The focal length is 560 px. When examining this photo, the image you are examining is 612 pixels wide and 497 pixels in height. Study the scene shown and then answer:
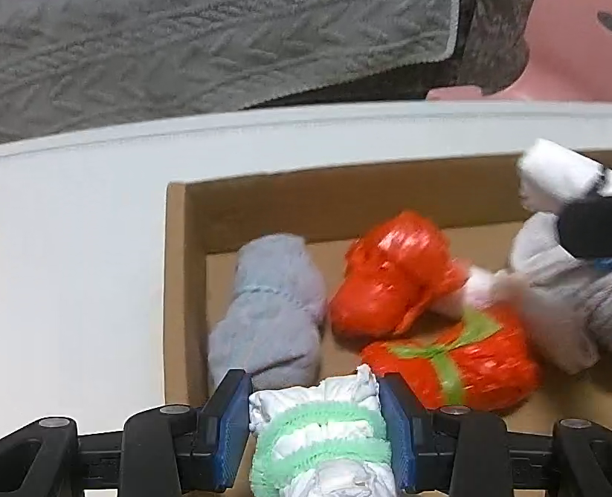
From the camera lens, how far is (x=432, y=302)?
0.223 metres

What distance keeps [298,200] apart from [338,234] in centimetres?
3.1

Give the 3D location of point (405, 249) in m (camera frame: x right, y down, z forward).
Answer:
(0.038, 0.001, 0.213)

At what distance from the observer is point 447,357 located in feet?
0.642

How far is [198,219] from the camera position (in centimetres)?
24.9

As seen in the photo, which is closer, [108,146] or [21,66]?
[108,146]

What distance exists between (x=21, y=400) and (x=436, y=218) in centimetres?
21.8

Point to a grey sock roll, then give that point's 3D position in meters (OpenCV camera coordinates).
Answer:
(268, 311), at (-0.014, 0.024, 0.209)

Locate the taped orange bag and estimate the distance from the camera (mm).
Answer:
(461, 362), 195 mm

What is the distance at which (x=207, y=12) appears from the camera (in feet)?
2.847

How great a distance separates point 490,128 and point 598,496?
32.3 cm

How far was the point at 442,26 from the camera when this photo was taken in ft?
3.133

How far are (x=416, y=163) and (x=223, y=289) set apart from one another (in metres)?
0.107

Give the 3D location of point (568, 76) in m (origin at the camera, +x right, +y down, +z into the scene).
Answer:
(0.394, -0.263, 0.746)

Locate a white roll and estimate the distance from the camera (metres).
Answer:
[558,172], 0.166 metres

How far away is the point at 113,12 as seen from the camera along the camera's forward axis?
2.734ft

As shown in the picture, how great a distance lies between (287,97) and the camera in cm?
102.8

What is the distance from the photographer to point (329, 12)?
905 mm

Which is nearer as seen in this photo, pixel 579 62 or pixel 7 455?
pixel 7 455

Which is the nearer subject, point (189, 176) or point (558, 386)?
point (558, 386)
